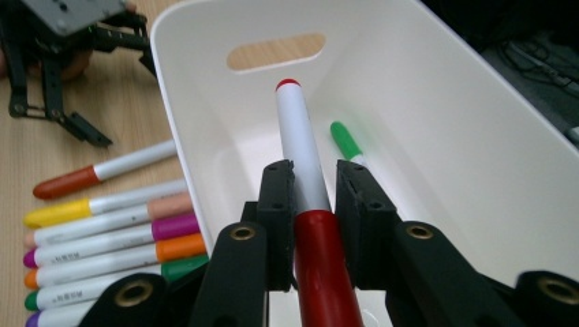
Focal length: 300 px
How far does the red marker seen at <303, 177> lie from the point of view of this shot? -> 0.106 m
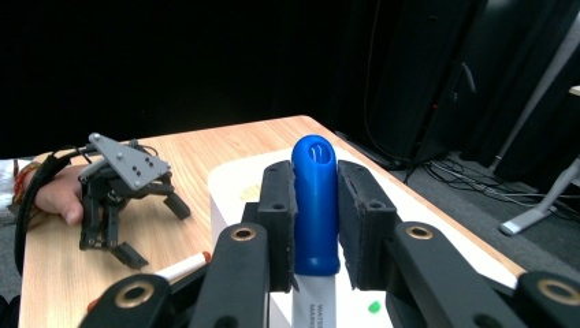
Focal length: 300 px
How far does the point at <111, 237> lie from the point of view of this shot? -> 0.334 m
